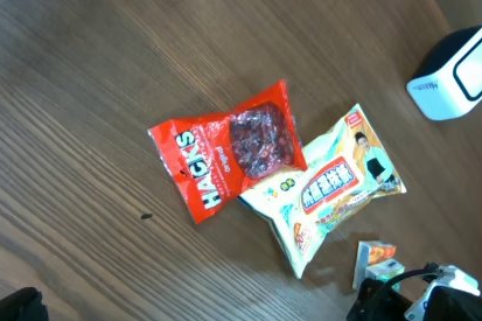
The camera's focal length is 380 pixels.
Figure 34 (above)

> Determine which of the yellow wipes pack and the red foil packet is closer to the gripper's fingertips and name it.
red foil packet
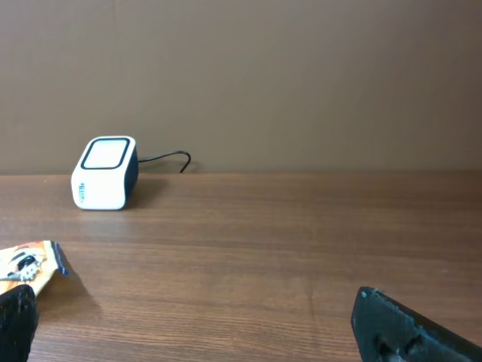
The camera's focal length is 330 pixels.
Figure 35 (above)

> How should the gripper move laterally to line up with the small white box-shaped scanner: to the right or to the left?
left
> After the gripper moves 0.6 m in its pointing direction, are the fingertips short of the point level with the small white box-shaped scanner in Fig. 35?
No.
